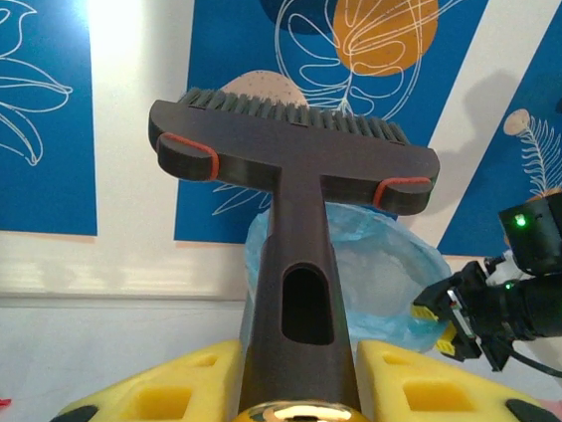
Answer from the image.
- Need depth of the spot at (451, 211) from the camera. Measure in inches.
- Roughly 30.6 in
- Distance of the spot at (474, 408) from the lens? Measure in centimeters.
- Roughly 6.0 cm
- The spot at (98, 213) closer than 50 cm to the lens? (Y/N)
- N
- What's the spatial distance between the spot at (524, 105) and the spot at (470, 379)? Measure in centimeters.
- Roughly 76.0 cm
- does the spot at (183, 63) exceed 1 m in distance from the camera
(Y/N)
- N
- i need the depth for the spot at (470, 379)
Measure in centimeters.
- Roughly 6.6 cm
